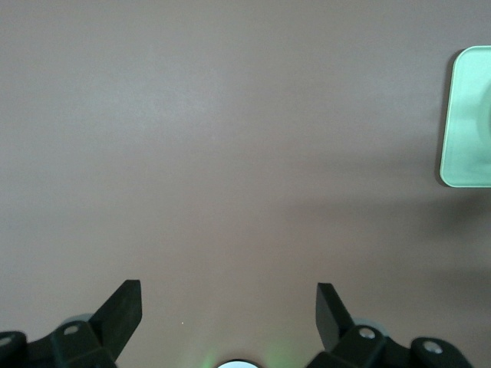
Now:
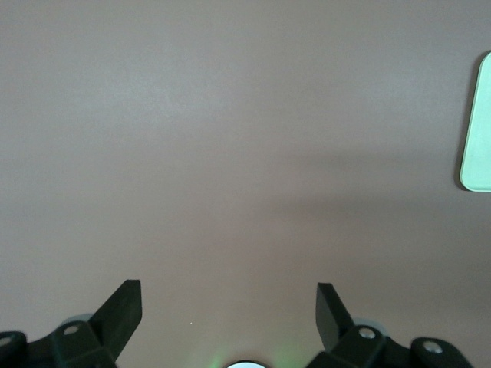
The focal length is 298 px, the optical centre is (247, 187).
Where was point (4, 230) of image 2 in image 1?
[1, 236]
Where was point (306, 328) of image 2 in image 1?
[296, 326]
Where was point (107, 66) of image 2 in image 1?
[95, 76]
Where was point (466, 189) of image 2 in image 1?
[447, 185]
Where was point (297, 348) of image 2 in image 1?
[287, 346]
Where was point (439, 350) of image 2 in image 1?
on the gripper
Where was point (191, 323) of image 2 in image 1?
[183, 323]
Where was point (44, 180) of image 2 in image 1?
[37, 187]
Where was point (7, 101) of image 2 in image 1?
[1, 112]
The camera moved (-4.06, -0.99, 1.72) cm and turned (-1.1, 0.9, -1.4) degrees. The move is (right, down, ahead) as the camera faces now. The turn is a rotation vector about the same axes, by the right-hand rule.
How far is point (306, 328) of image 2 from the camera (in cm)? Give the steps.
In image 1: (296, 326)
Lens distortion: small
Corrected for the turn = (296, 326) rotated by (1.1, -0.9, 1.4) degrees = (287, 320)
Shift in x = 287 − 306 = -19 px
Pixels from centre = 287 − 247 = 40 px
Depth = (focal length × move right − pixels from centre × move ahead) / shift = (298 × (-4.06) − 40 × 1.72) / (-19) = (-1209.88 − 68.8) / (-19) = -1278.68 / (-19) = 67.3 cm
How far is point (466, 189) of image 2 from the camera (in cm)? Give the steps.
In image 1: (447, 185)
Lens distortion: small
Corrected for the turn = (447, 185) rotated by (1.1, -0.9, 1.4) degrees = (440, 184)
Shift in x = 440 − 466 = -26 px
Pixels from centre = 440 − 247 = 193 px
Depth = (focal length × move right − pixels from centre × move ahead) / shift = (298 × (-4.06) − 193 × 1.72) / (-26) = (-1209.88 − 331.96) / (-26) = -1541.84 / (-26) = 59.3 cm
